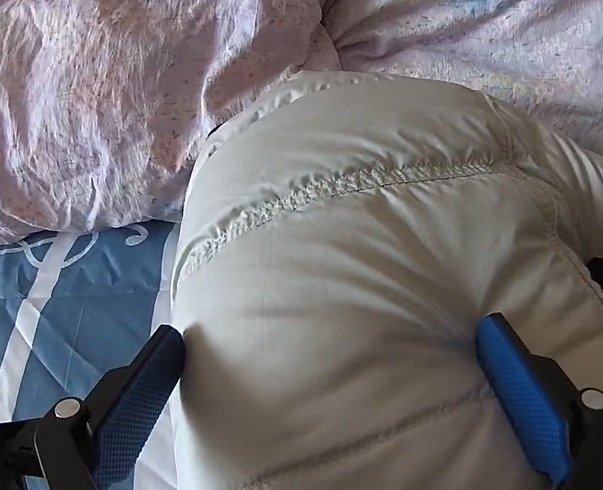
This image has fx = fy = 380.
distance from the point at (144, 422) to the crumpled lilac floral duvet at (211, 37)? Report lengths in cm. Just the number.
25.7

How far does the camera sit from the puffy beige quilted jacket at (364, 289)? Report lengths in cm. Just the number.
10.7

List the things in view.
A puffy padded garment, crumpled pale floral fabric, a blue and white sheet, and two gripper fingers are in view.

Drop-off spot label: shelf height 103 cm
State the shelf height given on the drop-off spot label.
The shelf height is 103 cm.

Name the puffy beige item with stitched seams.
It looks like a quilted, padded jacket.

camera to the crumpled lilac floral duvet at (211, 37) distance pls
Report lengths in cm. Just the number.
24.7

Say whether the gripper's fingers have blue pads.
Yes, they do.

